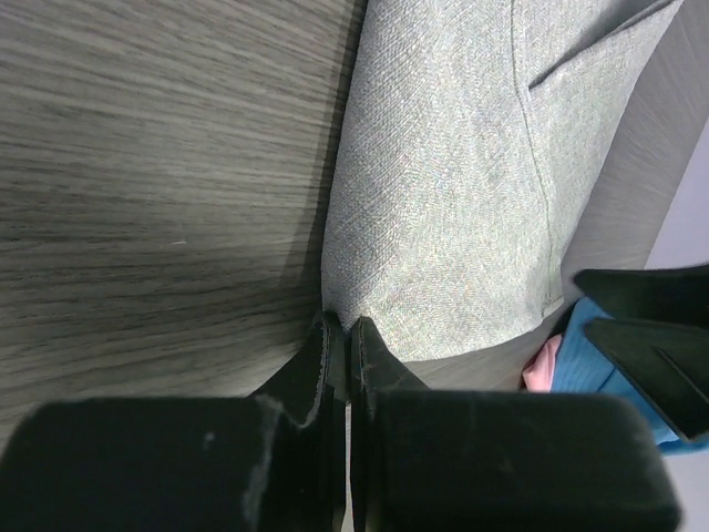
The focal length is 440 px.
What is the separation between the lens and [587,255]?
0.397 meters

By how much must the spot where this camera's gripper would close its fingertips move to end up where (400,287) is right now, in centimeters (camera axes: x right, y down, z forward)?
(2.1, -1.1, 2.3)

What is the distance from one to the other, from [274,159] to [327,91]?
2.5 cm

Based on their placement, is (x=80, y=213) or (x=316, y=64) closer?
(x=80, y=213)

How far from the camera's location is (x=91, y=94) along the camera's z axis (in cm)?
8.3

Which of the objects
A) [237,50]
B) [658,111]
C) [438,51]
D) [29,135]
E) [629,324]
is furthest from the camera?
[658,111]

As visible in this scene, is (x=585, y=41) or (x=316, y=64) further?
(x=585, y=41)

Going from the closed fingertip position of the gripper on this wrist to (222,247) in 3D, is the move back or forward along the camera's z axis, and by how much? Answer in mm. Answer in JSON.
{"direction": "back", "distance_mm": 33}

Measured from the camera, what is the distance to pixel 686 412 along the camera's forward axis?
0.802 ft

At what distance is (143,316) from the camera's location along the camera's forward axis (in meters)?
0.107

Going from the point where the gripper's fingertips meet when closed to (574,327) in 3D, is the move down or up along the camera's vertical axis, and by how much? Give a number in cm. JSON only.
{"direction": "down", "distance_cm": 3.5}

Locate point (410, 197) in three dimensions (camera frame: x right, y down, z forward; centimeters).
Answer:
(2.0, -2.5, 15.6)

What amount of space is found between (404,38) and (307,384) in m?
0.105

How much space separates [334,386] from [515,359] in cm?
29.9

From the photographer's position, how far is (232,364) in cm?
13.3

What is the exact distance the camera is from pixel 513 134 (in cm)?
20.1

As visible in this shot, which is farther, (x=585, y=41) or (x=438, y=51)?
(x=585, y=41)

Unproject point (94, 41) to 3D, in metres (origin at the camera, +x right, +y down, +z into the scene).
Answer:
(-0.049, -0.042, 0.080)

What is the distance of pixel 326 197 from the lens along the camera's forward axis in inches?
5.44

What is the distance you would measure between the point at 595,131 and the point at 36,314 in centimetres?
29.4

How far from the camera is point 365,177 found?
0.450ft

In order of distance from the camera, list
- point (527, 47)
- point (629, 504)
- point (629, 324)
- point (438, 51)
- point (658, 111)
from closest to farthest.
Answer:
1. point (629, 504)
2. point (438, 51)
3. point (527, 47)
4. point (629, 324)
5. point (658, 111)

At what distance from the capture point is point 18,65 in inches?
2.91

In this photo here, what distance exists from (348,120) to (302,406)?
0.089m

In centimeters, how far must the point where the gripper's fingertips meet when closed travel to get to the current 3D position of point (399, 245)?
3.4

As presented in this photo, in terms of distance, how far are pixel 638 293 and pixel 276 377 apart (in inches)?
12.30

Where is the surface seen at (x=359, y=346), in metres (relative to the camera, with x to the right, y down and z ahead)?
(0.001, 0.019, 0.108)
